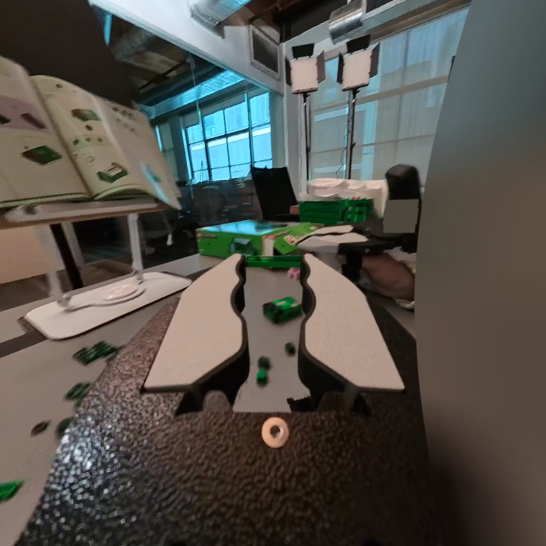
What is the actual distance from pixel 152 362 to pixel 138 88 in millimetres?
6425

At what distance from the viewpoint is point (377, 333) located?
0.08 metres

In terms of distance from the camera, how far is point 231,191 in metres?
4.12

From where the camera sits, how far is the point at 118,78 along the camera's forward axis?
0.44 m

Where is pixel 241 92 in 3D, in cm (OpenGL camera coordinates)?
(-61.6, 353.6, -449.0)

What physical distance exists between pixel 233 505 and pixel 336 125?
4.96 m

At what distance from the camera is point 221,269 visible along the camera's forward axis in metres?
0.11

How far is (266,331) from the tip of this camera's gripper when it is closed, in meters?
0.18

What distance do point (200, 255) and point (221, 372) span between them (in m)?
0.66

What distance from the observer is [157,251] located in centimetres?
320.8

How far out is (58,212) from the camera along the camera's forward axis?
31.0cm

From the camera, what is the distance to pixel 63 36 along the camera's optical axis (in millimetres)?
364

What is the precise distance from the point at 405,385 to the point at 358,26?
4.29 metres

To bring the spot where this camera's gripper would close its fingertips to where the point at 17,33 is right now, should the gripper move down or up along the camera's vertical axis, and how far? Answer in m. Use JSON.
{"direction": "up", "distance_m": 0.318}

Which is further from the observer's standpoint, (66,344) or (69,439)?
(66,344)

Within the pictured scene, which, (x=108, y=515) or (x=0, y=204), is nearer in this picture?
(x=108, y=515)

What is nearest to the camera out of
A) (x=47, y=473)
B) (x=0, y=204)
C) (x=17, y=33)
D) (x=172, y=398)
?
(x=172, y=398)

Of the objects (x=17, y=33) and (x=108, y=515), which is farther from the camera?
(x=17, y=33)

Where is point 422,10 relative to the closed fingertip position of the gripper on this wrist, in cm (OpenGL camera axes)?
(190.3, 332.3, -276.8)

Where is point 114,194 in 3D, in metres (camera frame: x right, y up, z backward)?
(-0.259, 0.128, -0.375)

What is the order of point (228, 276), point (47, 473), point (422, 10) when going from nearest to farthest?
1. point (228, 276)
2. point (47, 473)
3. point (422, 10)

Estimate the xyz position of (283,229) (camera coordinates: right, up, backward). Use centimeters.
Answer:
(2.7, 11.2, -58.9)

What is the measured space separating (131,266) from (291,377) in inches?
131.29

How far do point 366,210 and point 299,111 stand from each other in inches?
183.23

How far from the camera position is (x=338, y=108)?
13.006 ft

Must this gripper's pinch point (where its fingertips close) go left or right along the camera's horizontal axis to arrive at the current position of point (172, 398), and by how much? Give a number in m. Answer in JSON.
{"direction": "left", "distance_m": 0.026}

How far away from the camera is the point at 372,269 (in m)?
0.33
